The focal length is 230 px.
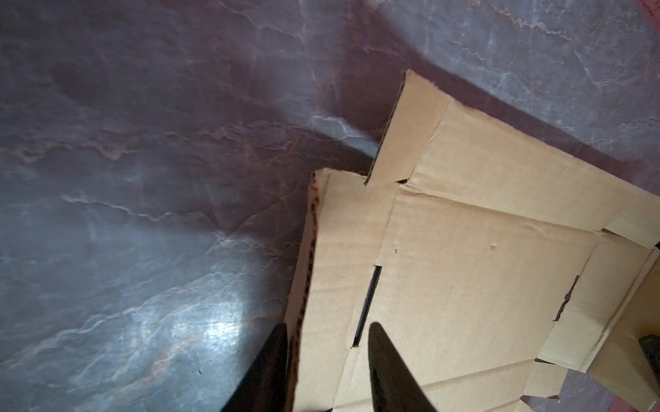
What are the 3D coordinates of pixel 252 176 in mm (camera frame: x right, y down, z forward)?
(-36, -13, 112)

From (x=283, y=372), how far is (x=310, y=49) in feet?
0.42

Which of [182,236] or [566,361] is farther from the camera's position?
[566,361]

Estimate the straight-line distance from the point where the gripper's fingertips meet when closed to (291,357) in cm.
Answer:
1.6

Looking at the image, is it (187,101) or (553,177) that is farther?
(553,177)

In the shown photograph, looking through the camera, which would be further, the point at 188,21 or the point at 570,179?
the point at 570,179

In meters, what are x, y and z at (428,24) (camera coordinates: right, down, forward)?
(0.056, -0.092, 0.127)

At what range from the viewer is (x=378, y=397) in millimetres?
80

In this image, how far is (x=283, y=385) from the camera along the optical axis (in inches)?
3.37

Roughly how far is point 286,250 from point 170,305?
60 mm

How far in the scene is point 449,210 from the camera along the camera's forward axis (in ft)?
0.46

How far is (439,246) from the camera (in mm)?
147

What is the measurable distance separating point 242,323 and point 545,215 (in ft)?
0.76

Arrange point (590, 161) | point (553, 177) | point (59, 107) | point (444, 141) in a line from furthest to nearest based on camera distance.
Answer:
point (590, 161) → point (553, 177) → point (444, 141) → point (59, 107)

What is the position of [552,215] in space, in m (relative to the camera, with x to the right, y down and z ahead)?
(0.181, 0.008, 0.186)

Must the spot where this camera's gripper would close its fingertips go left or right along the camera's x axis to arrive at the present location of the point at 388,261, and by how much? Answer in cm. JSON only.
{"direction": "right", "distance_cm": 3.6}

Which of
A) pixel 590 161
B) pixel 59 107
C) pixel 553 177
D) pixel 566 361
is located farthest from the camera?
pixel 566 361

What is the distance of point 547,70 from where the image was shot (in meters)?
0.17

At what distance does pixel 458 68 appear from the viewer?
0.461 ft

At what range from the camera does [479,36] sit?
0.462 ft

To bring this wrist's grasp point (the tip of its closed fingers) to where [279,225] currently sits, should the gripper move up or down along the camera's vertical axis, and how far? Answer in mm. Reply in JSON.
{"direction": "up", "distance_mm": 40}

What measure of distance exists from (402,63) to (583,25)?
16.5cm

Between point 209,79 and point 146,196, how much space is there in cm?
5.3

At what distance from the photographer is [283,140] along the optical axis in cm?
11.3

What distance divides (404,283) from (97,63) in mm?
171

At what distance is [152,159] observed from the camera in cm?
9.6

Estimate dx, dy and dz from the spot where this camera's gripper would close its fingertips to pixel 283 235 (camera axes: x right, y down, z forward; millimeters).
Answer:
(-23, -35, 31)
